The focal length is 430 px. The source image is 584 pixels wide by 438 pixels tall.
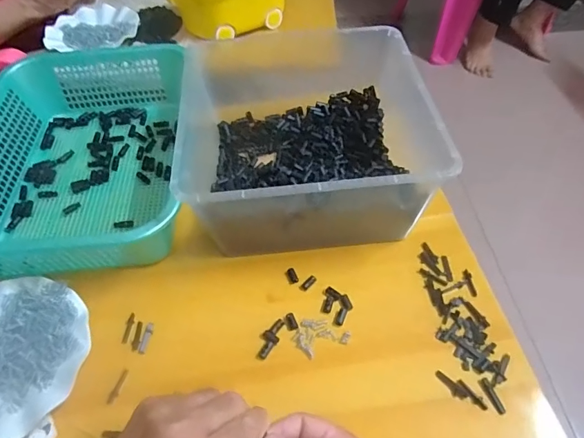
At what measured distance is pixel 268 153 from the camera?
65.3cm

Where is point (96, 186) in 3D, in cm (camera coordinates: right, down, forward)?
(-28.4, -4.8, 62.5)

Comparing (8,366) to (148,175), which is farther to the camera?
(148,175)

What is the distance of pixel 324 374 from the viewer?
0.45 m

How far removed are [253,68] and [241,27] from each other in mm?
95

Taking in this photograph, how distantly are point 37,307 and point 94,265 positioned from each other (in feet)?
0.25

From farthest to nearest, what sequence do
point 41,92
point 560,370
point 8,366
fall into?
point 560,370 > point 41,92 > point 8,366

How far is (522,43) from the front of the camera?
162.6cm

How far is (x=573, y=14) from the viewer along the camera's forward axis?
1918mm

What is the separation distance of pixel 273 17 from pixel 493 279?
831 millimetres

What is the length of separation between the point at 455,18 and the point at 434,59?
0.495 ft

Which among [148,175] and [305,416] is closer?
[305,416]

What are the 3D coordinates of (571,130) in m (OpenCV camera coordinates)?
(0.988, -0.313, 1.522)

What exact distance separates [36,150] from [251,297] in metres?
0.44

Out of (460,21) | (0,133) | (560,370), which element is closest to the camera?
(0,133)

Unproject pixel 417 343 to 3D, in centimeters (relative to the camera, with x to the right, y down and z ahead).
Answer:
(13.6, 13.4, 46.7)

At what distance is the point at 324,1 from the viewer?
110.4cm

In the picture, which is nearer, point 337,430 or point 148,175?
point 337,430

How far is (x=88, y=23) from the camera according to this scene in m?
0.91

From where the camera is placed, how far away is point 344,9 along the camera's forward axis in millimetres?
2019

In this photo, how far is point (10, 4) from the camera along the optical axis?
2.753 ft

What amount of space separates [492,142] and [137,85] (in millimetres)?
1460

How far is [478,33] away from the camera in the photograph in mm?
1555
